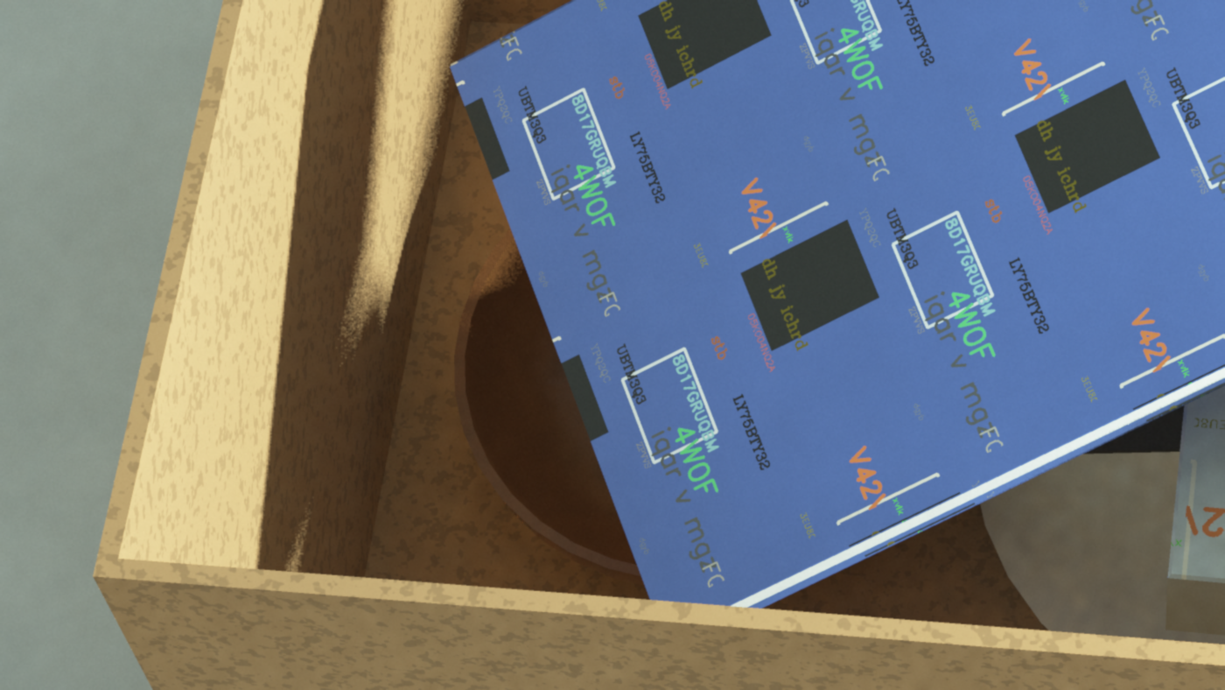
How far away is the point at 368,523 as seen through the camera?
1.178 m

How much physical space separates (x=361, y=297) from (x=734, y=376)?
0.590 feet

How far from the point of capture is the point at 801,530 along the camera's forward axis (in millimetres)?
987

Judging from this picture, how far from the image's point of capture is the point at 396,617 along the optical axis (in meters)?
0.936

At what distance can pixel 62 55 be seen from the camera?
128.6 centimetres

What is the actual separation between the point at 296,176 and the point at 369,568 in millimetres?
150

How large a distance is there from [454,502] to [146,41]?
7.75 inches

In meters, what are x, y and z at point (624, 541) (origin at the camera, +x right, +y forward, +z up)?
(0.003, 1.160, -0.055)

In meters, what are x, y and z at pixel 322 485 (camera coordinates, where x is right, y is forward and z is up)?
(-0.078, 1.122, -0.038)

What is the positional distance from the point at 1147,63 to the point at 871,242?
0.257 ft

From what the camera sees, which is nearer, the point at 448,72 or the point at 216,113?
the point at 216,113

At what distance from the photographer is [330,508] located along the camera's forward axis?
1.133m

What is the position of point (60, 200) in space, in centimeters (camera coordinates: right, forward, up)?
(-16.7, 125.9, 4.4)

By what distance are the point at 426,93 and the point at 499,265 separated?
6.9 centimetres

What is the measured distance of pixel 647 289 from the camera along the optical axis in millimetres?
1018

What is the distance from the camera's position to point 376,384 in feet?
3.859

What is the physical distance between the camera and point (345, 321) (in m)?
1.135

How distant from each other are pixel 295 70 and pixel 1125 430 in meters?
0.239

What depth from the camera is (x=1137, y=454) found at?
3.795 feet

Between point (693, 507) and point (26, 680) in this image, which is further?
point (26, 680)

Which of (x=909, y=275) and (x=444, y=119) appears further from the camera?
(x=444, y=119)
